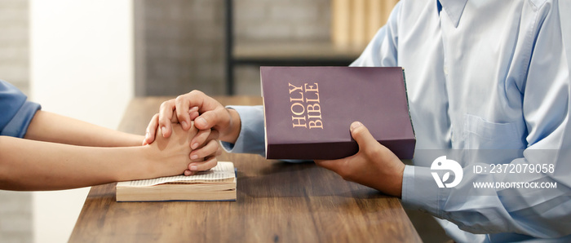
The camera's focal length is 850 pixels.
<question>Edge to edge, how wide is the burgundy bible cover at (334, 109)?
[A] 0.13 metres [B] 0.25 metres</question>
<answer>A</answer>
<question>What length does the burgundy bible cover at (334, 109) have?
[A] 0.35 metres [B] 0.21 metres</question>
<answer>B</answer>
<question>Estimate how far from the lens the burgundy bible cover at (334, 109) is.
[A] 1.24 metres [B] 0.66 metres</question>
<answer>A</answer>
